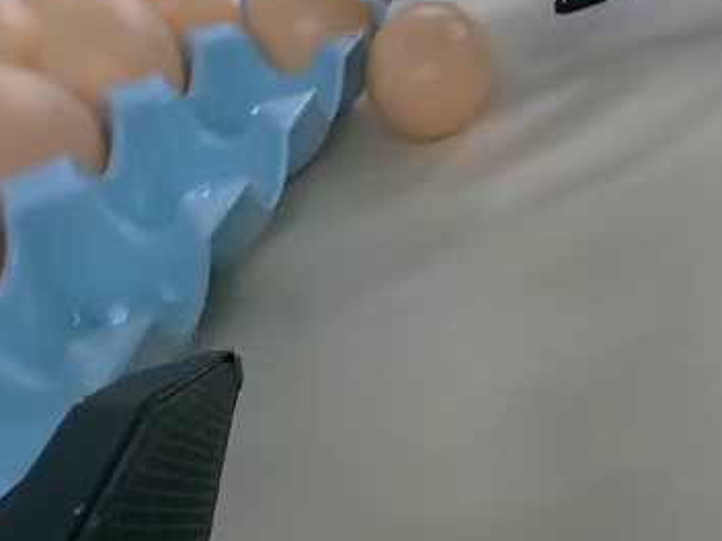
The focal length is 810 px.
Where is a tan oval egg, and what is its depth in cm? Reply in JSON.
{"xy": [431, 72], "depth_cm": 25.4}
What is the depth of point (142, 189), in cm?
20.7
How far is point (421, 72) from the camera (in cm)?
25.4
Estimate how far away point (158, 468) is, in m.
0.074
